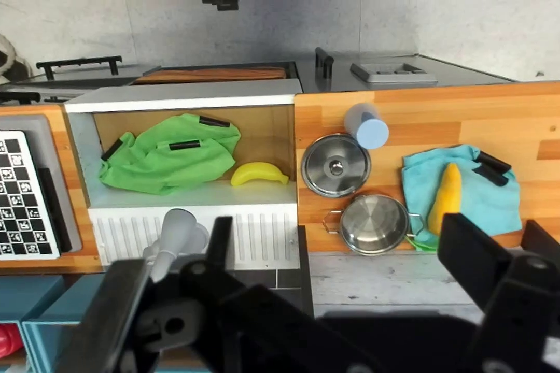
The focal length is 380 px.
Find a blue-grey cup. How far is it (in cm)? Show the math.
Position in the image: (367, 129)
Endpoints: (351, 136), (380, 117)
Apparent size = √((380 - 351)² + (136 - 117)²) = 35 px
Real size ≈ 4.0 cm
Depth = focal length · real size / apparent size = 380 · 4.0 / 35 = 43.4 cm
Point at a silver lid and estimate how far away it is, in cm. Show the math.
Position in the image: (323, 173)
Endpoints: (302, 176), (368, 154)
Apparent size = √((368 - 302)² + (176 - 154)²) = 70 px
Real size ≈ 9.9 cm
Depth = focal length · real size / apparent size = 380 · 9.9 / 70 = 53.7 cm
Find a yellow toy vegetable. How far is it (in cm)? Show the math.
Position in the image: (447, 195)
Endpoints: (436, 235), (458, 170)
Apparent size = √((458 - 436)² + (235 - 170)²) = 69 px
Real size ≈ 9.3 cm
Depth = focal length · real size / apparent size = 380 · 9.3 / 69 = 51.2 cm
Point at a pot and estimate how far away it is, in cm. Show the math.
Position in the image: (375, 225)
Endpoints: (358, 195), (388, 250)
Apparent size = √((388 - 358)² + (250 - 195)²) = 63 px
Real size ≈ 9.2 cm
Depth = focal length · real size / apparent size = 380 · 9.2 / 63 = 55.5 cm
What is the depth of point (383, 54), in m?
1.005
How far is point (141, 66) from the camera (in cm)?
103.2
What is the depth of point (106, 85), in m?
0.792
